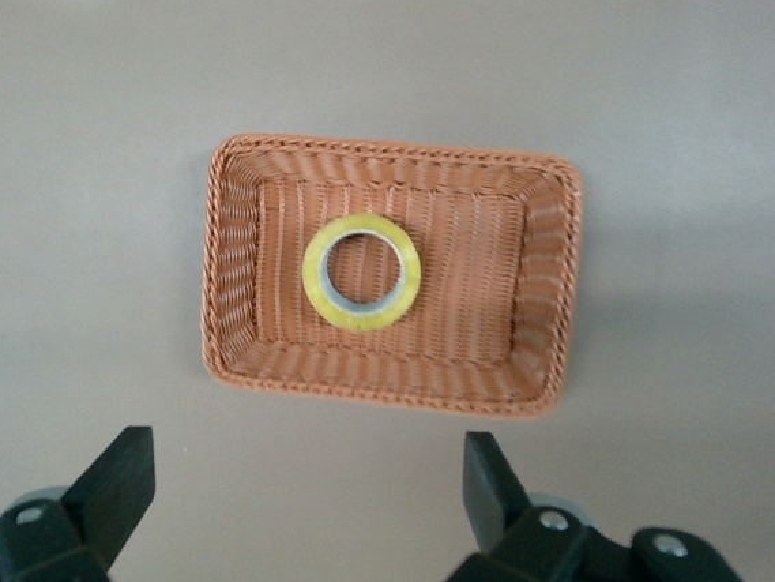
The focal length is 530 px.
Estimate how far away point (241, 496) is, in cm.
59.5
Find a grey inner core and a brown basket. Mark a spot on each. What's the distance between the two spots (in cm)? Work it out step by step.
Grey inner core: pixel (356, 308), depth ≈ 52.6 cm
Brown basket: pixel (492, 217), depth ≈ 53.5 cm
Offset across the image ≈ 16.6 cm
Depth offset = 53.5 - 52.6 = 0.9 cm
Distance = sqrt(offset across the image^2 + depth offset^2) = sqrt(16.6^2 + 0.9^2) = 16.6 cm
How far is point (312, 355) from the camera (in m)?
0.555
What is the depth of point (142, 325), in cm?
58.9
